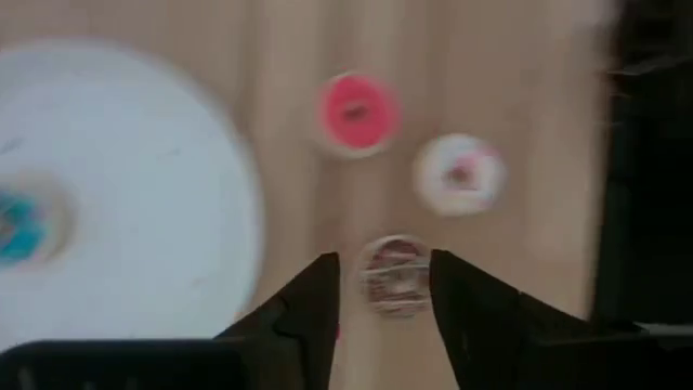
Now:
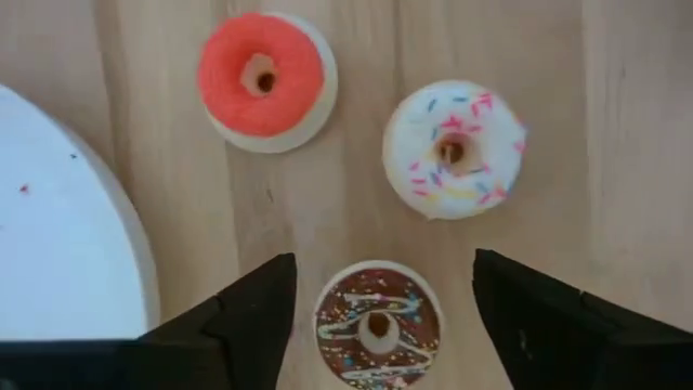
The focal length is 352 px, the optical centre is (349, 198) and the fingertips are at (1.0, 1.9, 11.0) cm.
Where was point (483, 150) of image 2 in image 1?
[477, 178]
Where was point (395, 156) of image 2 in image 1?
[426, 174]
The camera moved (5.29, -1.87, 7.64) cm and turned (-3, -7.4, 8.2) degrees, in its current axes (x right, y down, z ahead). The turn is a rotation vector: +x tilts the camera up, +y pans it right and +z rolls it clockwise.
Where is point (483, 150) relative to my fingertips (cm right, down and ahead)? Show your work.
In image 1: (477, 178)
Lens distortion: small
Corrected for the turn = (477, 178) rotated by (3, 7.4, -8.2) degrees = (526, 135)
Shift in x = 526 - 483 = 43 px
Pixels from centre = 526 - 349 = 177 px
Depth = (focal length · move right - pixels from centre · move ahead) / shift = (352 · 5.29 - 177 · 7.64) / 43 = (1862.08 - 1352.28) / 43 = 509.8 / 43 = 11.9 cm
Right of the camera = (x - centre x) · depth / focal length = (483 - 349) · 11.9 / 352 = 4.5 cm
Down from the camera = (y - centre y) · depth / focal length = (150 - 198) · 11.9 / 352 = -1.6 cm
From the fingertips = (right, down, depth) - fingertips = (4.5, -1.6, 11.9) - (1.0, 1.9, 11.0) = (3.5, -3.5, 0.9) cm
Would closing now pinch that exact spot? no
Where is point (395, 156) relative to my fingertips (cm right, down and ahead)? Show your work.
In image 1: (426, 174)
Lens distortion: small
Corrected for the turn = (426, 174) rotated by (3, 7.4, -8.2) degrees = (470, 140)
Shift in x = 470 - 395 = 75 px
Pixels from centre = 470 - 349 = 121 px
Depth = (focal length · move right - pixels from centre · move ahead) / shift = (352 · 5.29 - 121 · 7.64) / 75 = (1862.08 - 924.44) / 75 = 937.64 / 75 = 12.5 cm
Right of the camera = (x - centre x) · depth / focal length = (395 - 349) · 12.5 / 352 = 1.6 cm
Down from the camera = (y - centre y) · depth / focal length = (156 - 198) · 12.5 / 352 = -1.5 cm
From the fingertips = (right, down, depth) - fingertips = (1.6, -1.5, 12.5) - (1.0, 1.9, 11.0) = (0.6, -3.4, 1.5) cm
Would closing now pinch that exact spot? no
